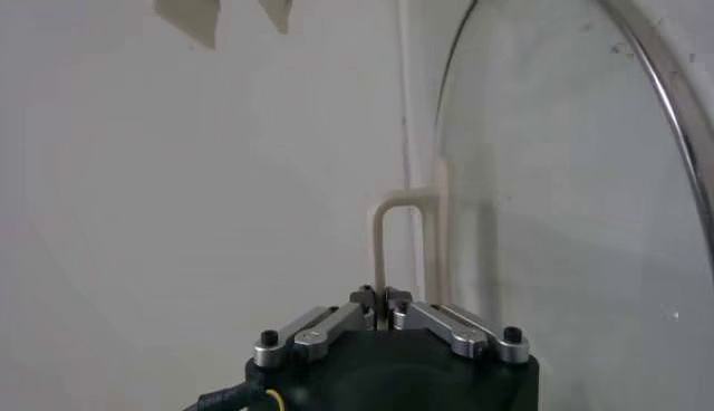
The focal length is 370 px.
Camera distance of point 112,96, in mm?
563 millimetres
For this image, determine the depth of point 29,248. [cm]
58.6 centimetres
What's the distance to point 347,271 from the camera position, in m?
0.578 metres
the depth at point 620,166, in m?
0.113 metres
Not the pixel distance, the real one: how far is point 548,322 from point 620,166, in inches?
3.3 inches
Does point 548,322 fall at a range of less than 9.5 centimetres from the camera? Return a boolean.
false
